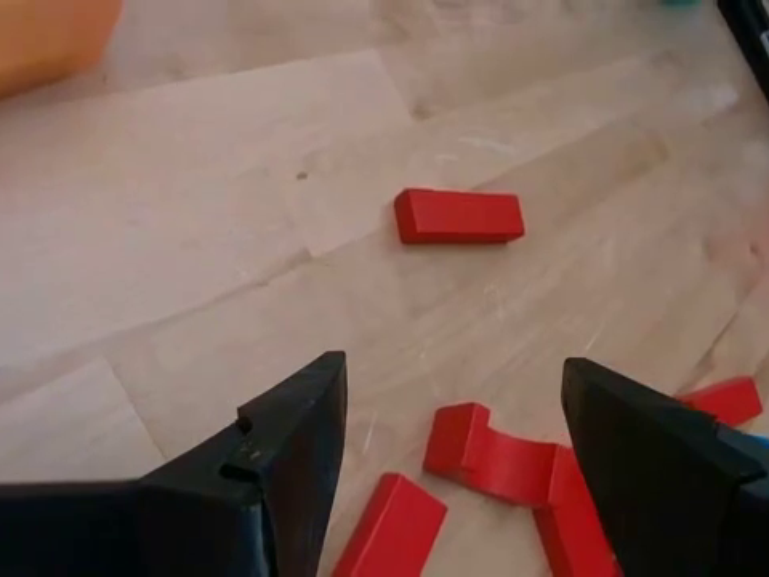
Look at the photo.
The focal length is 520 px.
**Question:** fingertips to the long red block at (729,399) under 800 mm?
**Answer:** yes

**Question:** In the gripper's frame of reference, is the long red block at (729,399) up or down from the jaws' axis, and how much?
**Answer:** down 141 mm

